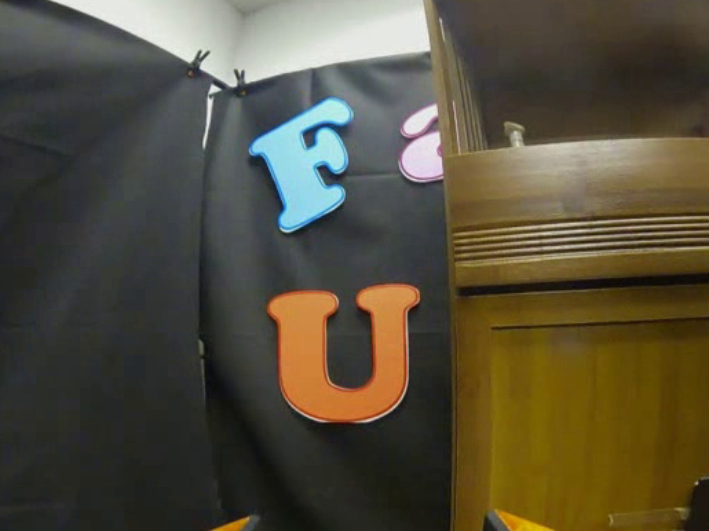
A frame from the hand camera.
d_depth(the point at (325,204), the brown wooden double-door shoe cabinet at pixel (678,238)) ... 0.60 metres.
d_depth(the point at (432,172), the point at (610,301)) ... 0.55 metres.
d_depth(the point at (339,377), the point at (559,372)) ... 0.48 metres.
depth of the point at (361,299) ... 0.80 metres.
camera range to the point at (174,245) ... 0.82 metres.
